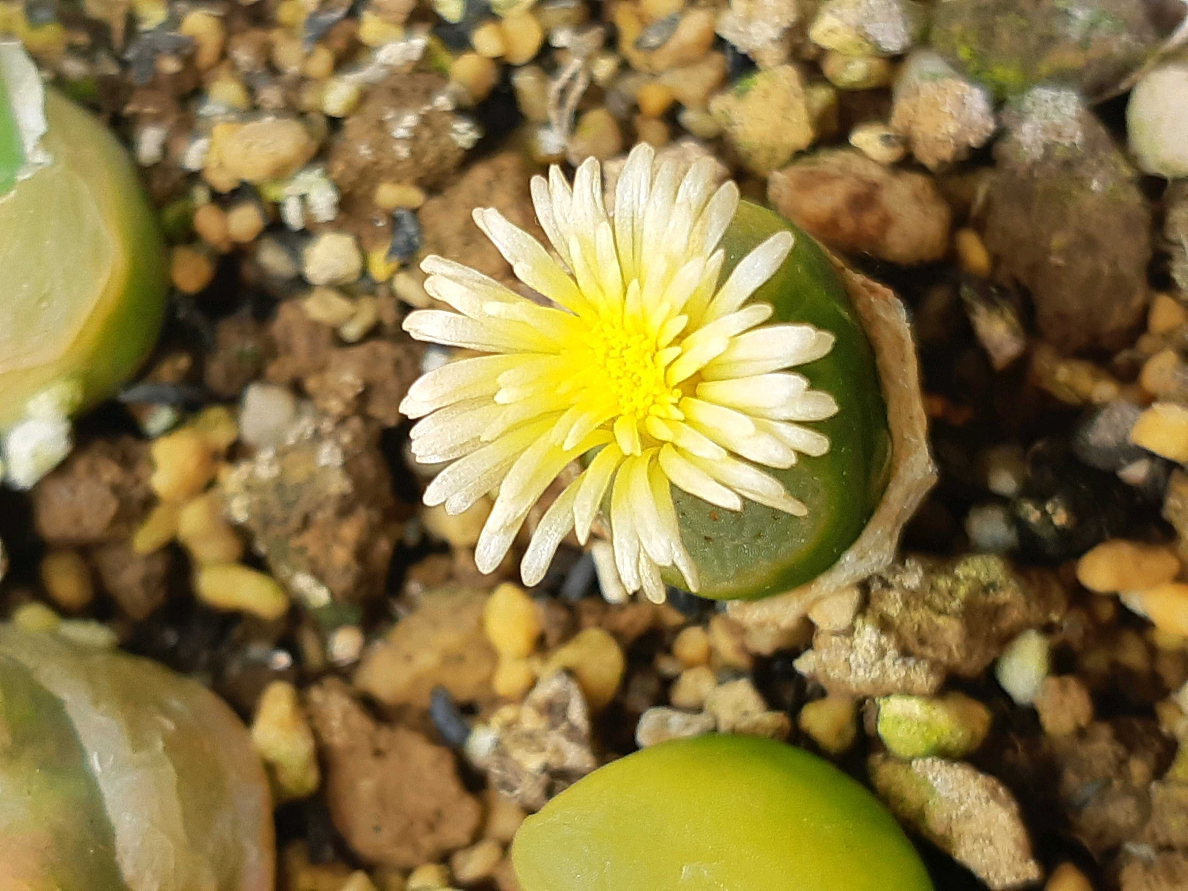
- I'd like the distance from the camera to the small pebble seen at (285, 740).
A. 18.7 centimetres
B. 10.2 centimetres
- B
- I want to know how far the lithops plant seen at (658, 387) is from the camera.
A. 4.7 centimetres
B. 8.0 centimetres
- B
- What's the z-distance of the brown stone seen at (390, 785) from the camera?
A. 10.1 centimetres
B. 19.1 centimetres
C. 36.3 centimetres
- A
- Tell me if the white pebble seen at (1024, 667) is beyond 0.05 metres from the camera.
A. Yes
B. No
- A
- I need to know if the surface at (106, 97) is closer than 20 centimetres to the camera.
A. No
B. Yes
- B
